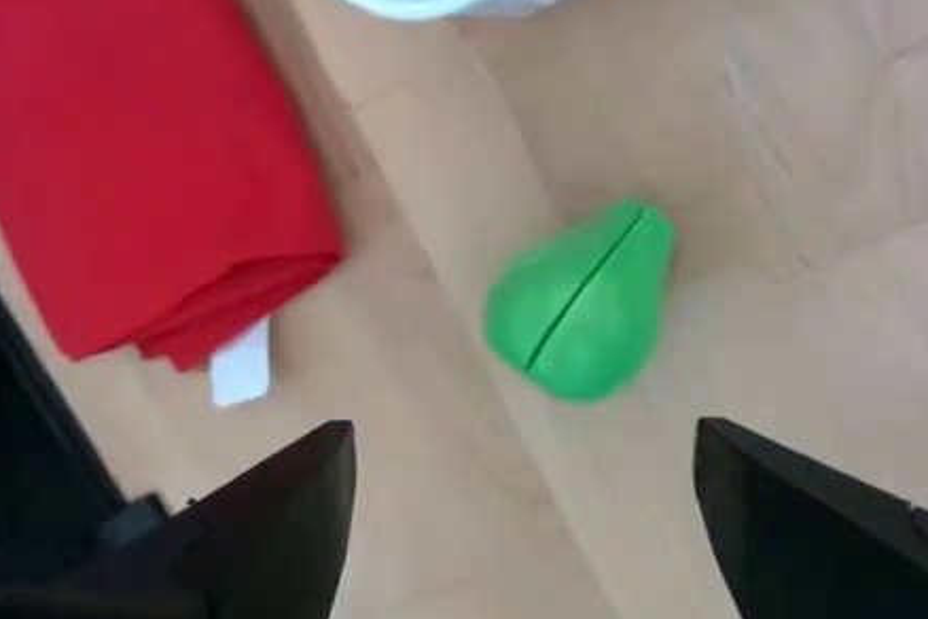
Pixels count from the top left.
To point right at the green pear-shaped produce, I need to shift 2 centimetres to the right and 0 centimetres up.
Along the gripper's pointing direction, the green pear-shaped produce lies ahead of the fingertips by 8 centimetres.
